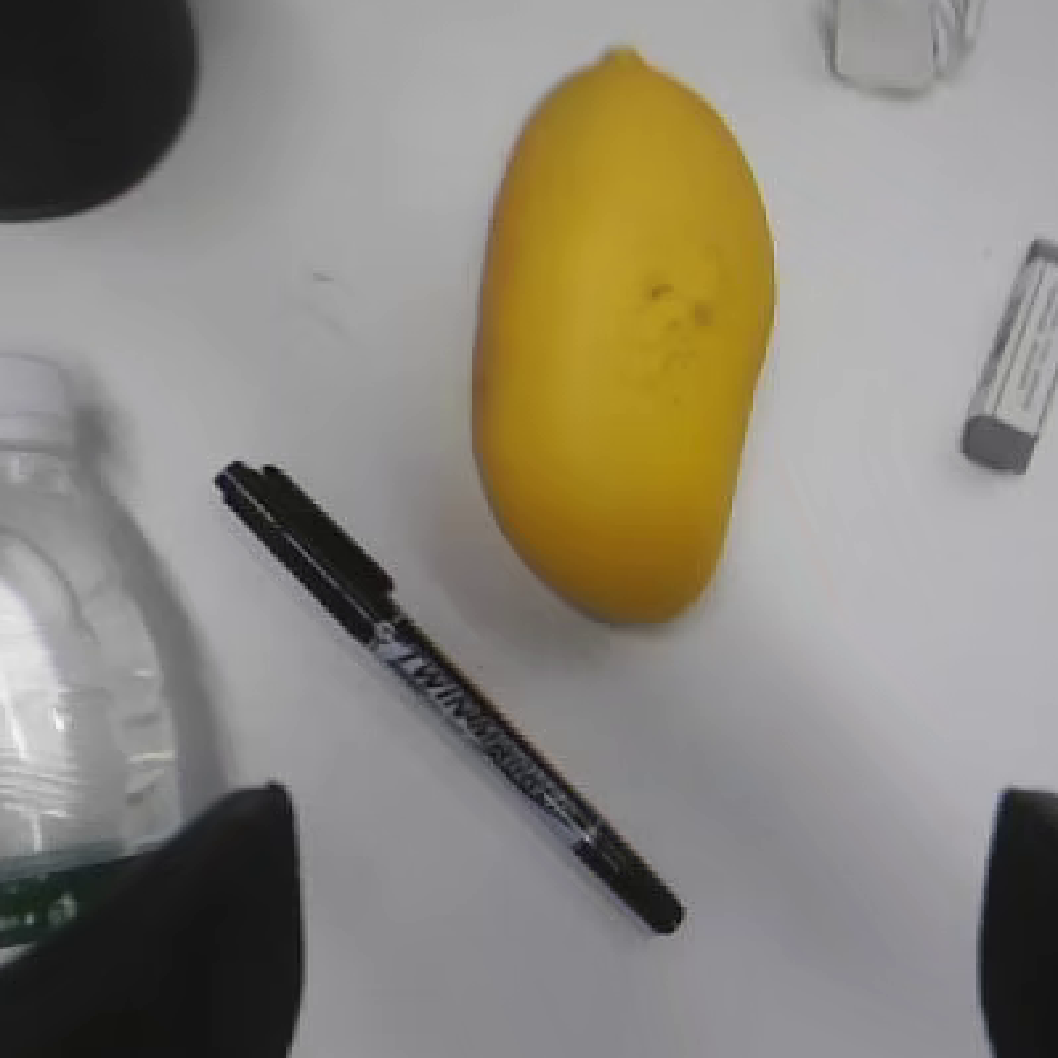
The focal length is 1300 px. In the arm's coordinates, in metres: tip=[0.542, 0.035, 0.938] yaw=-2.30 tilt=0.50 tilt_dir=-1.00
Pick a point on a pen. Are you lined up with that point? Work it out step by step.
Pen: at (449, 696)
Going straight down, the gripper lands at: (515, 784)
Gap right in the picture ≈ -0.014 m
Gap up in the picture ≈ 0.018 m
Picture right, in the arm's axes = (cos(yaw), sin(yaw)) = (cos(-2.30), sin(-2.30)) = (-0.666, -0.746)
Picture up, in the arm's axes = (-sin(yaw), cos(yaw)) = (0.746, -0.666)
Move = gap right * picture right + gap up * picture up = -0.014 * (-0.666, -0.746) + 0.018 * (0.746, -0.666) = (0.023, -0.002) m
Target = tip + move = (0.542, 0.035) + (0.023, -0.002) = (0.565, 0.033) m
Distance to move = sqrt(0.023^2 + (-0.002)^2) = 0.023 m
Lined up (within 0.02 m)? 0.023 >= 0.02, so no
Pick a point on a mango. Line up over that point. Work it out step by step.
Mango: at (624, 330)
Going straight down, the gripper lands at: (515, 784)
Gap right in the picture ≈ 0.017 m
Gap up in the picture ≈ 0.089 m
Picture right, in the arm's axes = (cos(yaw), sin(yaw)) = (cos(-2.30), sin(-2.30)) = (-0.666, -0.746)
Picture up, in the arm's axes = (-sin(yaw), cos(yaw)) = (0.746, -0.666)
Move = gap right * picture right + gap up * picture up = 0.017 * (-0.666, -0.746) + 0.089 * (0.746, -0.666) = (0.055, -0.072) m
Target = tip + move = (0.542, 0.035) + (0.055, -0.072) = (0.597, -0.037) m
Distance to move = sqrt(0.055^2 + (-0.072)^2) = 0.091 m
Lined up already (within 0.02 m)? 0.091 >= 0.02, so no
